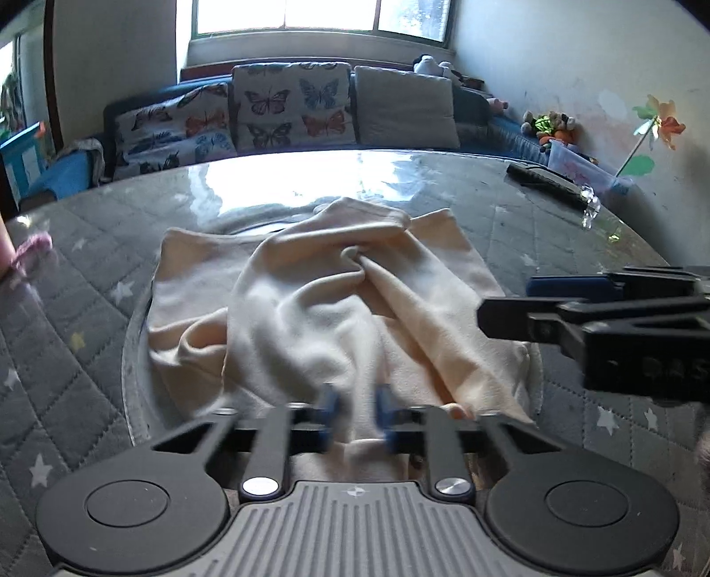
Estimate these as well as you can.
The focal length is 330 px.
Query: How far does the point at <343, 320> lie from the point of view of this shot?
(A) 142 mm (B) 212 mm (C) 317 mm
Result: B
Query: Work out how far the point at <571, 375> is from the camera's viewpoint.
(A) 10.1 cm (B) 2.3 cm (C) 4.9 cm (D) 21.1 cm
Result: D
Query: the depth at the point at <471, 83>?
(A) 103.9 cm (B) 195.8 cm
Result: B
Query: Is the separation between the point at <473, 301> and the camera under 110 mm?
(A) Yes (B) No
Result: B
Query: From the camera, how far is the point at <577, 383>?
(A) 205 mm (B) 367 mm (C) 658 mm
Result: A
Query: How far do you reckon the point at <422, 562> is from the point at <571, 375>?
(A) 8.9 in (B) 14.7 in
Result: A
